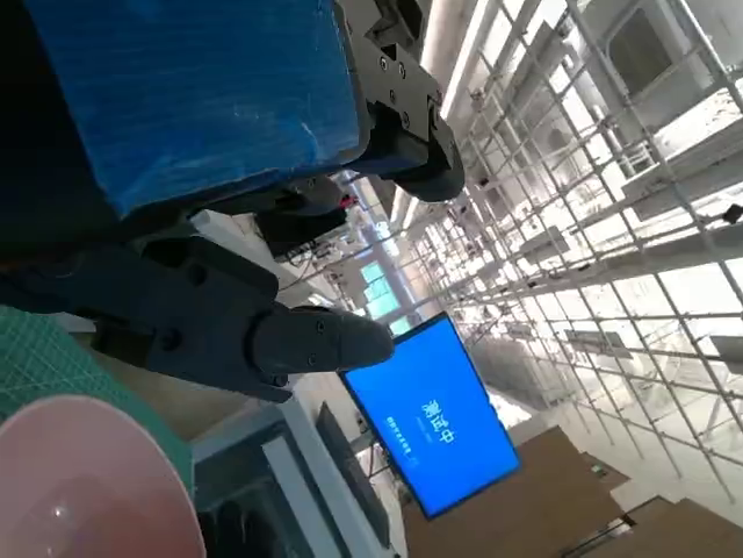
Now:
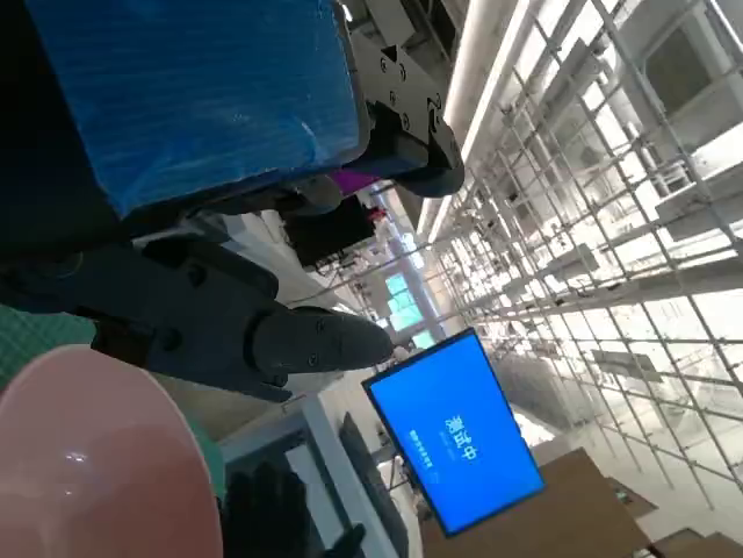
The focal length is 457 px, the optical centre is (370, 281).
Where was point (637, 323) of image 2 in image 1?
[607, 302]
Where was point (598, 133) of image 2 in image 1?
[565, 115]
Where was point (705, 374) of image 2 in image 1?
[671, 349]
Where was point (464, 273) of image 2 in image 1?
[439, 259]
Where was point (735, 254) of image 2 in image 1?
[697, 231]
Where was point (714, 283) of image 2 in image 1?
[679, 260]
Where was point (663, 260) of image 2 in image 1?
[630, 240]
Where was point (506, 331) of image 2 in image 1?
[482, 315]
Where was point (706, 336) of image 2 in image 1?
[672, 312]
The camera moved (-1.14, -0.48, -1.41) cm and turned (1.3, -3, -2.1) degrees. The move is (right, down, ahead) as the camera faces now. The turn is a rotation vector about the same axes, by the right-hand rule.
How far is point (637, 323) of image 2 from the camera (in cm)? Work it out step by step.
Match in image 1: (607, 302)
Lens distortion: small
Corrected for the turn = (607, 302) rotated by (-1.3, 3, 2.1) degrees = (637, 323)
Disparity in x = 637 - 637 = 0 px, too small to triangulate
Estimated depth ≈ 437.4 cm
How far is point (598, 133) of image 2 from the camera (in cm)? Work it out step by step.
Match in image 1: (565, 115)
Lens distortion: small
Corrected for the turn = (565, 115) rotated by (-1.3, 3, 2.1) degrees = (598, 131)
Disparity in y = 131 - 133 = -2 px, too small to triangulate
Estimated depth ≈ 368.2 cm
